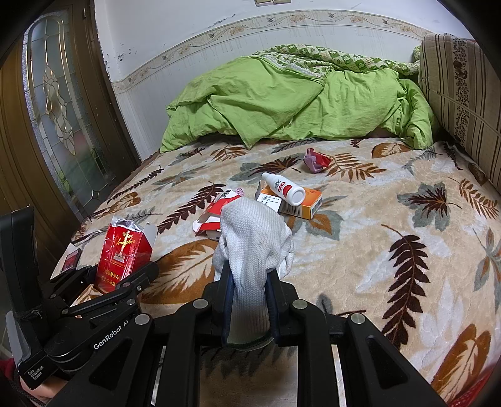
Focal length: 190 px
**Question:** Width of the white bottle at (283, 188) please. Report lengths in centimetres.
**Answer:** 2.9 cm.

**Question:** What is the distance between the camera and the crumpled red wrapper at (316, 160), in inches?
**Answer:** 13.9 in.

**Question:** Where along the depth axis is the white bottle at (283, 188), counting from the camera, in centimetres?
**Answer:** 27.1 cm.

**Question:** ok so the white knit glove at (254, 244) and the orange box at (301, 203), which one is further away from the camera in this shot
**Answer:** The orange box.

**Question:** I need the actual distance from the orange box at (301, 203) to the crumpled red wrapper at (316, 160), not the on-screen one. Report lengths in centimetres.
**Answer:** 13.5 cm.

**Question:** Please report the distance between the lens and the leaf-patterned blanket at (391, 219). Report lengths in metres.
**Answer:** 0.227 m.

